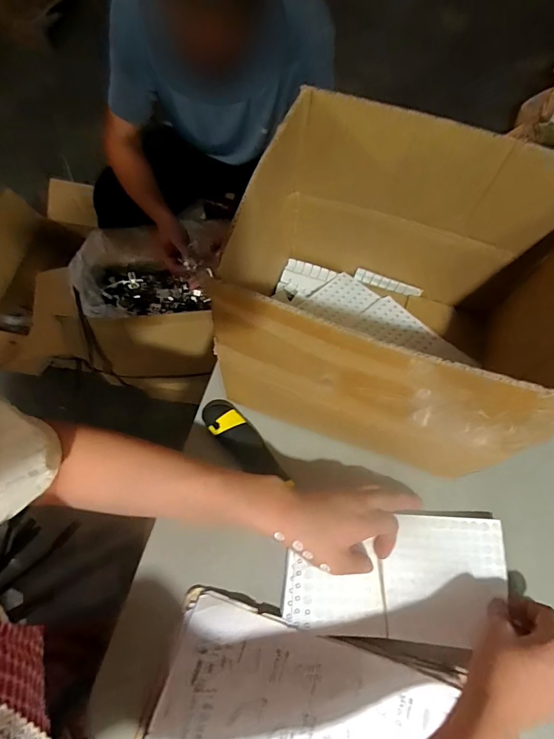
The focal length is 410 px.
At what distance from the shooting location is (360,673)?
393mm

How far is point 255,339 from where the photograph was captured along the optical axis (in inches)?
13.68

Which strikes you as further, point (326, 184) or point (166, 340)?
point (166, 340)

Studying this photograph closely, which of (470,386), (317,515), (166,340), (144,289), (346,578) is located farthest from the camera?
(144,289)

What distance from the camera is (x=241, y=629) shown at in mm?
408

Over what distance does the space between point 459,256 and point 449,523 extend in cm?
31.3

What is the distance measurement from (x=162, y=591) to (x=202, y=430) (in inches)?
7.05

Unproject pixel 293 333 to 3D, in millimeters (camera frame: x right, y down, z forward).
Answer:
(13, -27, 316)

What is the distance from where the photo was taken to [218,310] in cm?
34.5

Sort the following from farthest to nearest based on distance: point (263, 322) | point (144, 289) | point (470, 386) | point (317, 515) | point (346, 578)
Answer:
point (144, 289) > point (346, 578) > point (317, 515) > point (263, 322) > point (470, 386)

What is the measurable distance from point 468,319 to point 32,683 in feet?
1.908

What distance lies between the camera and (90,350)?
0.973 m

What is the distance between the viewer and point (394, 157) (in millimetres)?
406

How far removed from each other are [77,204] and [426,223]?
1.463 m

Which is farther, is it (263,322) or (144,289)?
(144,289)

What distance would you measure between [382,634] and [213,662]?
0.173 metres

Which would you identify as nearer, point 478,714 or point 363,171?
point 478,714

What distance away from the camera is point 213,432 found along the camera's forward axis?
0.491 meters

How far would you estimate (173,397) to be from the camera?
1307 millimetres

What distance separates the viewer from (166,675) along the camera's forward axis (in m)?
0.395

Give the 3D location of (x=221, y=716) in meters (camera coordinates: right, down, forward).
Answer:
(-0.052, 0.331, 0.379)

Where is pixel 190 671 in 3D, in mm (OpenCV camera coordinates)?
(-84, 298, 394)

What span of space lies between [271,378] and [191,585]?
0.784 ft
